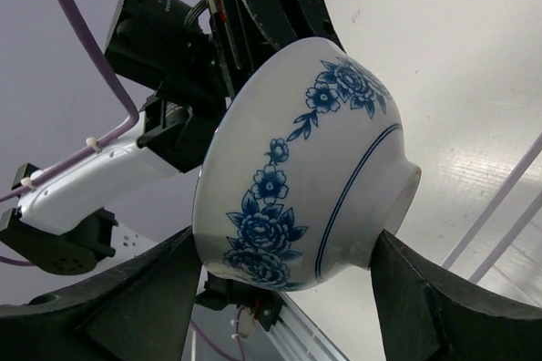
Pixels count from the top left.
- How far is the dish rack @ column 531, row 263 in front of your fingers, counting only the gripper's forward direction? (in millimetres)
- 88 mm
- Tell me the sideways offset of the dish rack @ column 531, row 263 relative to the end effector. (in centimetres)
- right 23.4 cm
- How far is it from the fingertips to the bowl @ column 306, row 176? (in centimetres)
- 4.0 cm
